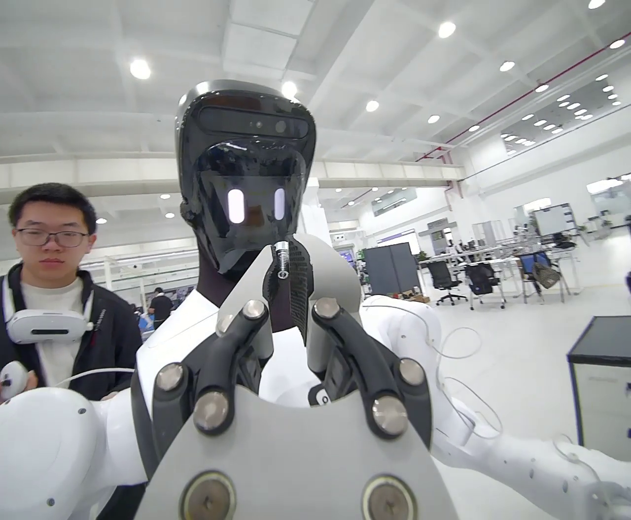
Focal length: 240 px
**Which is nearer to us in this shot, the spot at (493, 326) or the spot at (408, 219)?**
The spot at (493, 326).

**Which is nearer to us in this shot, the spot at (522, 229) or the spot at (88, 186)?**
The spot at (88, 186).

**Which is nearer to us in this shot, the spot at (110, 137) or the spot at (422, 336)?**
The spot at (422, 336).

